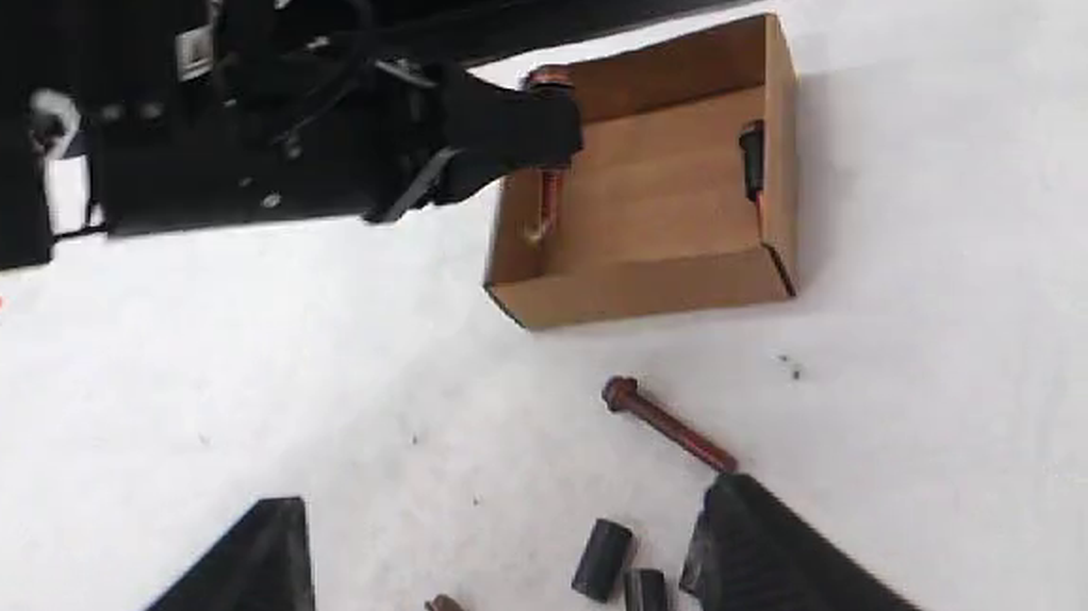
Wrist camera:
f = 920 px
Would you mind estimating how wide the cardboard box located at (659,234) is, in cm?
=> 16.1cm
